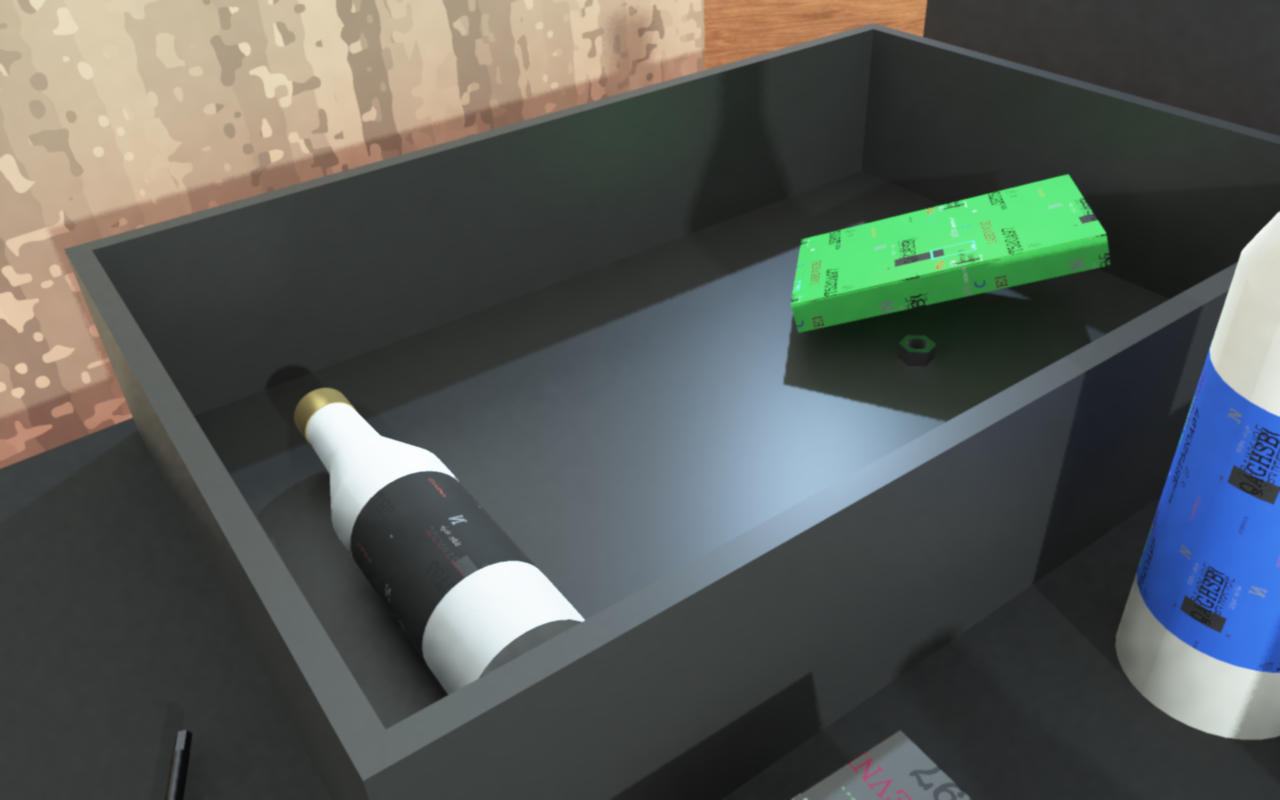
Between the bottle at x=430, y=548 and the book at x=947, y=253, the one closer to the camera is the bottle.
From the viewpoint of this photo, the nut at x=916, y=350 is 624 mm away.
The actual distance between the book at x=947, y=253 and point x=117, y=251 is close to 469 mm.
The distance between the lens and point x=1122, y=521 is 513 mm.
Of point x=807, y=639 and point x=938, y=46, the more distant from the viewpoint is point x=938, y=46.
